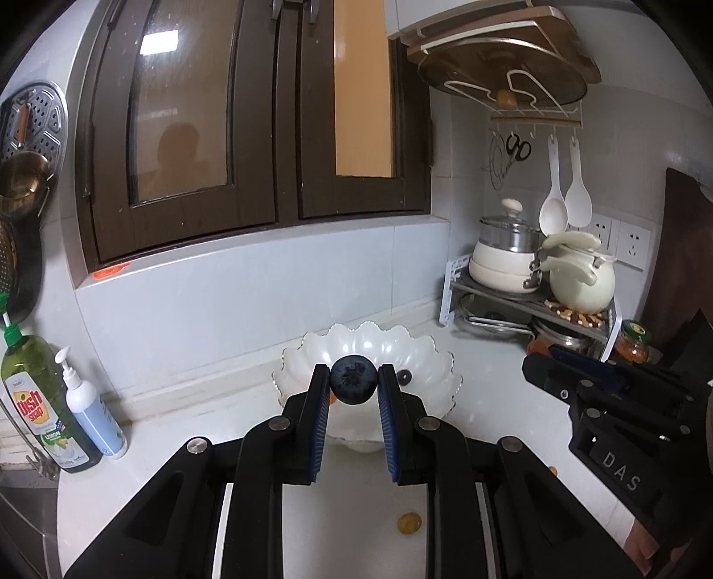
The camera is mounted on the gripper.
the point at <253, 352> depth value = 46.1cm
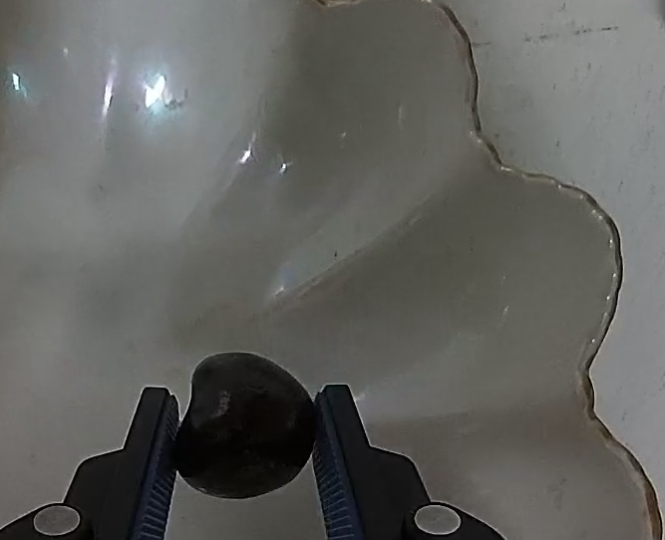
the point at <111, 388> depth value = 16.2cm
